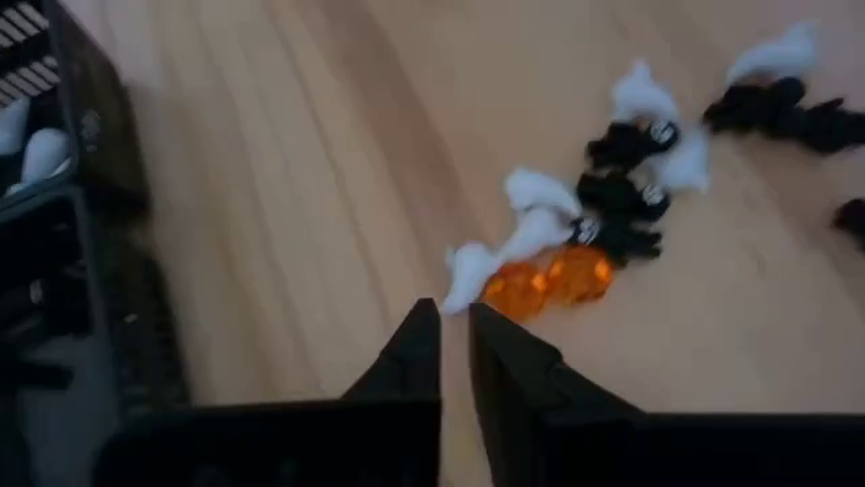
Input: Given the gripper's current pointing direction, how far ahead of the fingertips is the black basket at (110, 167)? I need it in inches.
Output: 3.3
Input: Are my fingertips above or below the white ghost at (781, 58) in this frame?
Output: below
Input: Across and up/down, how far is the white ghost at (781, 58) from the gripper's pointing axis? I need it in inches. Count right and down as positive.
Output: 5.0, -2.6
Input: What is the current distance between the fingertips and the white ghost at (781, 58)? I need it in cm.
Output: 17.1
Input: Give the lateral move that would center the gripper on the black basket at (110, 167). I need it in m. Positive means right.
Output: -0.146
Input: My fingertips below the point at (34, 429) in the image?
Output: no
